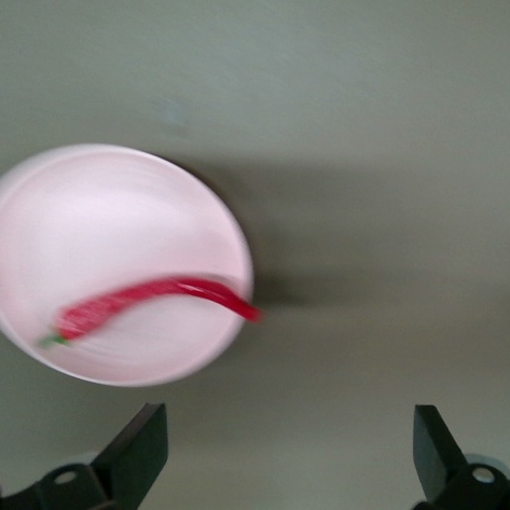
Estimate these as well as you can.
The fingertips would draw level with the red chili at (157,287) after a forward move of 0.18 meters.
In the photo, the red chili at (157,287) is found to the left of the gripper.
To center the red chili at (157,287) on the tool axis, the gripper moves 0.12 meters to the left and 0.02 meters up.
